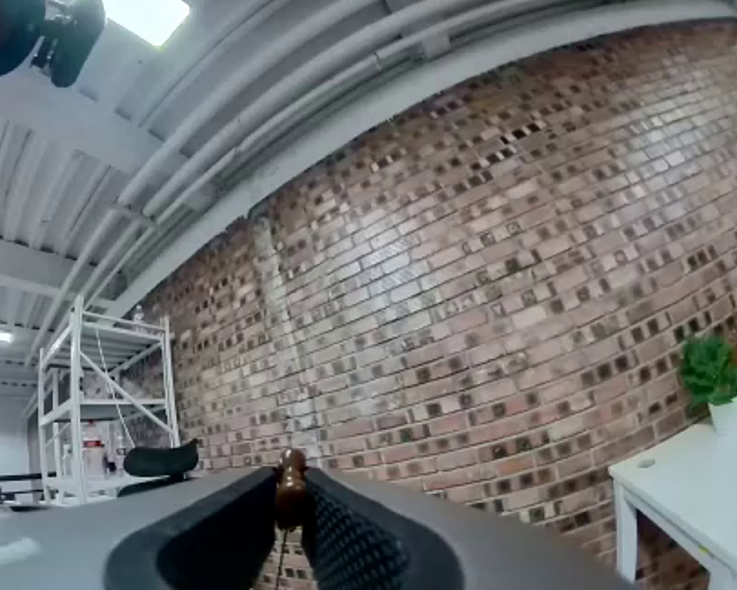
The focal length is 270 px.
Depth of the spot at pixel (162, 408) from the viewer?
A: 2.1 metres
B: 0.8 metres
C: 1.3 metres
-> C: 1.3 metres
I want the one farther from the camera, the spot at pixel (226, 188) or the spoon seen at (288, 481).
A: the spot at pixel (226, 188)
B: the spoon seen at (288, 481)
-> A: the spot at pixel (226, 188)
Which object has the greater depth, the spot at pixel (257, 208) or the spot at pixel (457, 106)?
A: the spot at pixel (457, 106)
B: the spot at pixel (257, 208)
-> B: the spot at pixel (257, 208)
